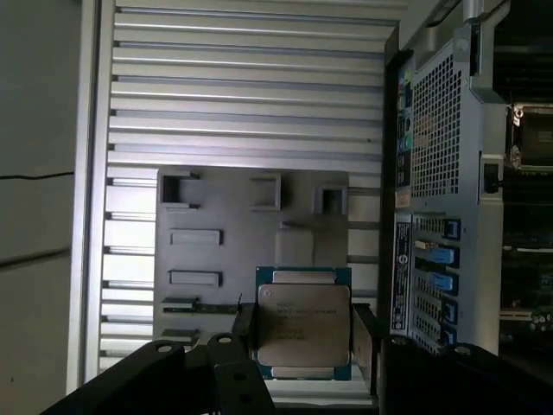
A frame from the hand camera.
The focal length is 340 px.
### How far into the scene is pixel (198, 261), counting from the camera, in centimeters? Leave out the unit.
38

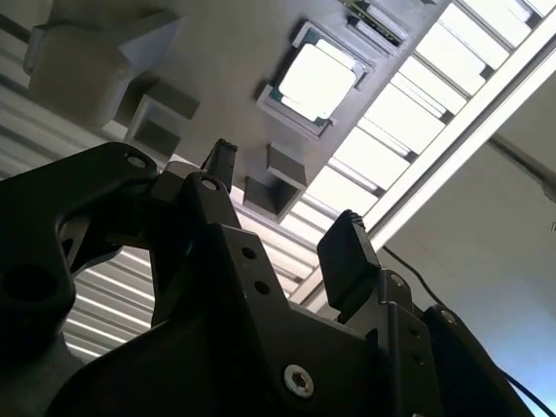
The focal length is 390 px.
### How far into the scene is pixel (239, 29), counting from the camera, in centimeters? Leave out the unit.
26

